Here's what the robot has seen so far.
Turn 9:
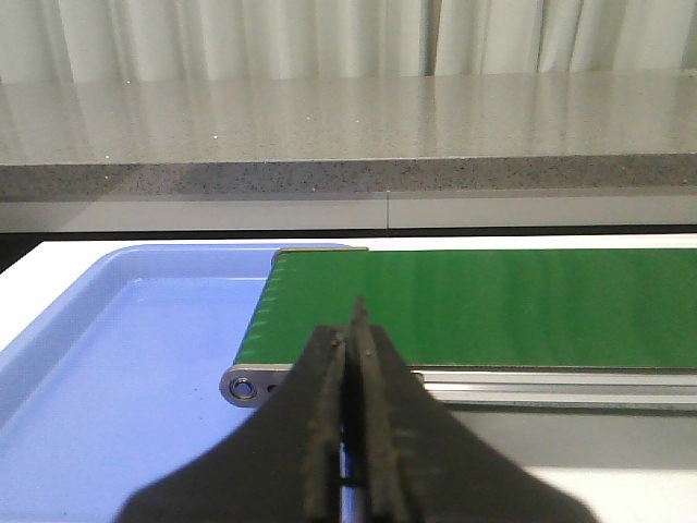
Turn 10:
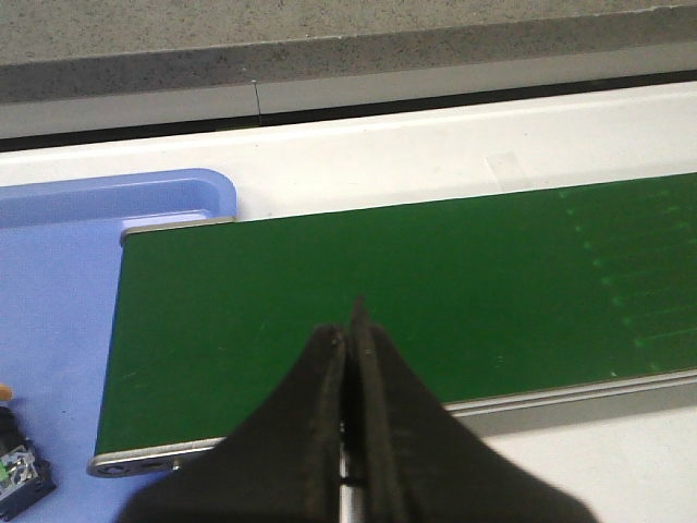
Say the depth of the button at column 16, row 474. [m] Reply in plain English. From the viewpoint of this photo, the button at column 16, row 474 is 0.313 metres away.
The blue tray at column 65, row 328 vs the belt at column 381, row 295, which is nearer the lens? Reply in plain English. In this photo, of the blue tray at column 65, row 328 and the belt at column 381, row 295, the one closer to the camera is the belt.
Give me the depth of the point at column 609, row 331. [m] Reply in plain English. The distance between the camera and the point at column 609, row 331 comes out to 0.327 metres.
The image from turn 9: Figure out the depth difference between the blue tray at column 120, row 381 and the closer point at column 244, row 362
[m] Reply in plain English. The blue tray at column 120, row 381 is more remote from the camera than the point at column 244, row 362 by 0.087 metres.
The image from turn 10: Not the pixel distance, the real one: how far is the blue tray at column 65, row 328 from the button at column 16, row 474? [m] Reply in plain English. The distance from the blue tray at column 65, row 328 to the button at column 16, row 474 is 0.112 metres.
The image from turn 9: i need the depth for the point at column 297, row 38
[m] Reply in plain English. The point at column 297, row 38 is at a depth of 1.127 metres.
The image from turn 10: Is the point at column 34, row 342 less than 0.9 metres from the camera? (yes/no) Yes.
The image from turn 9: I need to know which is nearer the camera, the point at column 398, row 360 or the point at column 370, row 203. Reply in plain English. Between the point at column 398, row 360 and the point at column 370, row 203, the one more in the foreground is the point at column 398, row 360.
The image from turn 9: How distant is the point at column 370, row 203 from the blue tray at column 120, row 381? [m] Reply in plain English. From the blue tray at column 120, row 381 to the point at column 370, row 203 it is 0.327 metres.
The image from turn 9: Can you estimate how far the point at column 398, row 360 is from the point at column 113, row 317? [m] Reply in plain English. The straight-line distance between the point at column 113, row 317 and the point at column 398, row 360 is 0.441 metres.
